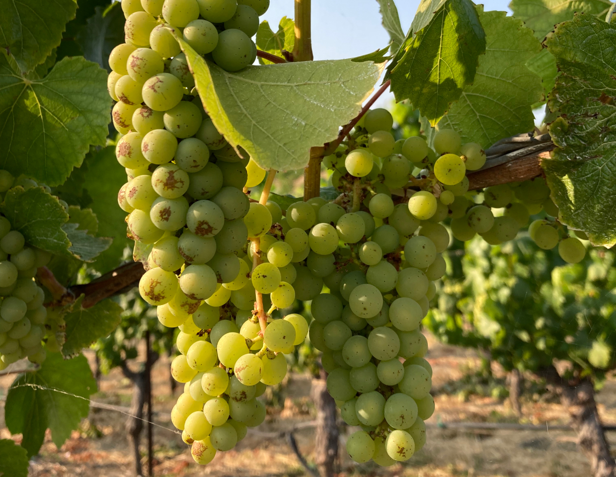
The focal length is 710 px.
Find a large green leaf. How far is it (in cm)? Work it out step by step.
Position in the image: (282, 103)
Opposite edges: (204, 105), (367, 96)
Size in the image = sqrt((367 - 204)**2 + (105 - 96)**2) = 163 px
Real size ~ 5.9 cm
Distance from the camera = focal length * real size / size in the image = 710 * 5.9 / 163 = 25.7 cm
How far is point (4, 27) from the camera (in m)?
0.375
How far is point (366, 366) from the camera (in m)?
0.312
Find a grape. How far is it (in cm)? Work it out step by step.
Position in the image: (162, 91)
Opposite edges: (144, 97), (181, 85)
Size in the image = sqrt((181 - 144)**2 + (97 - 85)**2) = 39 px
Real size ~ 1.4 cm
Distance from the camera = focal length * real size / size in the image = 710 * 1.4 / 39 = 25.5 cm
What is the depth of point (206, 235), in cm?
25.3
